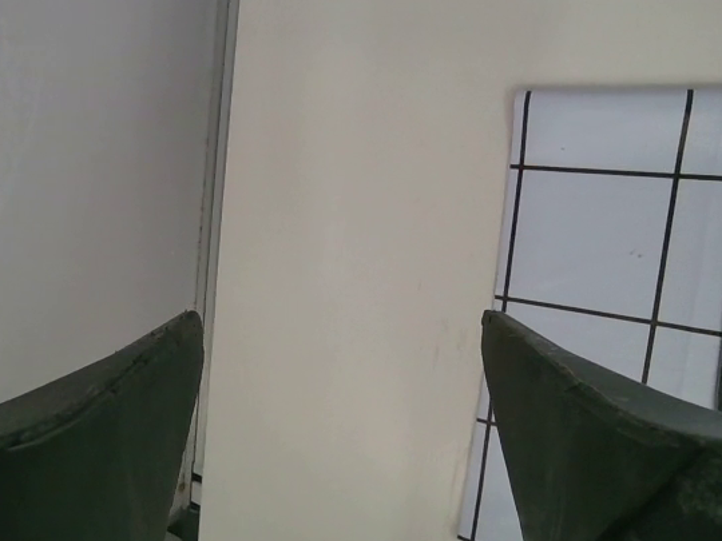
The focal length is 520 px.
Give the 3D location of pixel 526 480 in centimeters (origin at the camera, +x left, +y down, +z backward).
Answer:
(-3.6, 4.6, -11.5)

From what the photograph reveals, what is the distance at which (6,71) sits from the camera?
32.9 cm

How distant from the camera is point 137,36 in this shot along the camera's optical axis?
406 mm

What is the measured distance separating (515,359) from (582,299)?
0.709 ft

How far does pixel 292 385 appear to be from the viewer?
16.31 inches

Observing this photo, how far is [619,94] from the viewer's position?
11.67 inches

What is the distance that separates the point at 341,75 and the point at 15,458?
1.160 ft

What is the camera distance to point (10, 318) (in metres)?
0.361

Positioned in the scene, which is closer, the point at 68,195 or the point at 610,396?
the point at 610,396

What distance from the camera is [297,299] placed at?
0.406 meters

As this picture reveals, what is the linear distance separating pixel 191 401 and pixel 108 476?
4.6cm

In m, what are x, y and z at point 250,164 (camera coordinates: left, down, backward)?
(0.089, -0.086, -0.418)

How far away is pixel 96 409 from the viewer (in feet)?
0.278

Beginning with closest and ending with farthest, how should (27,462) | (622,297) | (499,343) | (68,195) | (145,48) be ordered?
(27,462) → (499,343) → (622,297) → (68,195) → (145,48)

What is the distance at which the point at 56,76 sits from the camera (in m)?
0.358

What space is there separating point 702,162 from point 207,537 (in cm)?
48.0

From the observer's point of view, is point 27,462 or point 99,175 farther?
point 99,175

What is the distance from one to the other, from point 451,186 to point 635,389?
0.870 feet

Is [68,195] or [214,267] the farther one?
[214,267]

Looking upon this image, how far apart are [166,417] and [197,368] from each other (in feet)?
0.081

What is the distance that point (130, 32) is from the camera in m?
0.401

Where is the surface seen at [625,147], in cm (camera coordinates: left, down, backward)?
(-15.1, -7.0, -29.7)

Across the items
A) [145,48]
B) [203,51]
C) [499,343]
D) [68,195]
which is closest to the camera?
[499,343]
